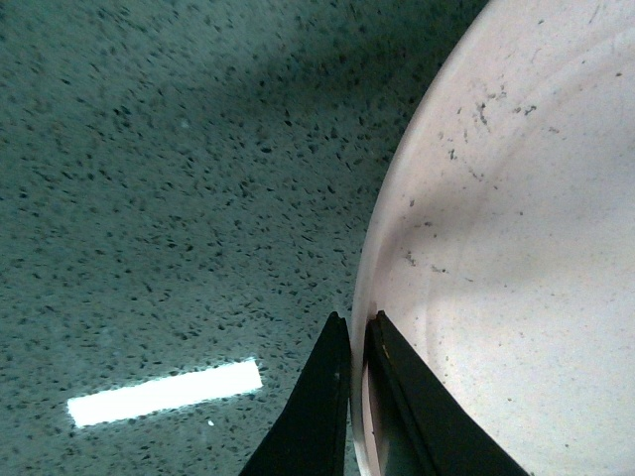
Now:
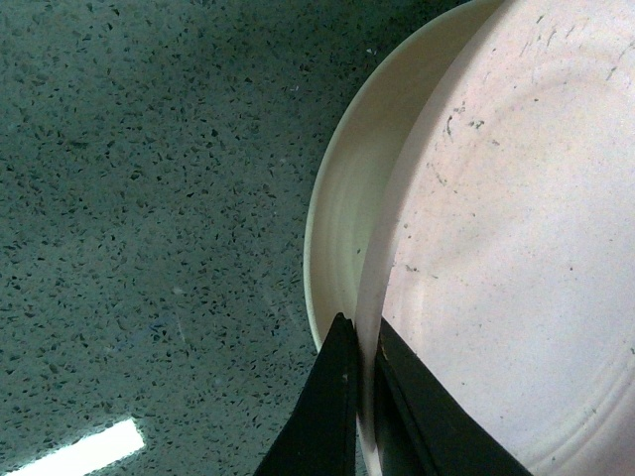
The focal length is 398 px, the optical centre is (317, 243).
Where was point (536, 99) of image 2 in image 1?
moved
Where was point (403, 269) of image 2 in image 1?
moved
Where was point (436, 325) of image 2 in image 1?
moved
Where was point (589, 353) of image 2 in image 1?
out of view
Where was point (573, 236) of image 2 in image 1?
out of view
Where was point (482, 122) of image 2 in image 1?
moved
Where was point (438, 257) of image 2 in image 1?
moved
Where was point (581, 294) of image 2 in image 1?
out of view
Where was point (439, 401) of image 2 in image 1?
on the gripper
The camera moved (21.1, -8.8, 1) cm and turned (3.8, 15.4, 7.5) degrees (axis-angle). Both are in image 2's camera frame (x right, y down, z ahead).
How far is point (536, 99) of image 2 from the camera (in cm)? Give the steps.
In image 1: it moved, so can't triangulate
Estimated depth ≈ 11.6 cm
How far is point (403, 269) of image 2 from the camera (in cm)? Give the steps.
In image 1: it moved, so can't triangulate
Estimated depth ≈ 10.8 cm
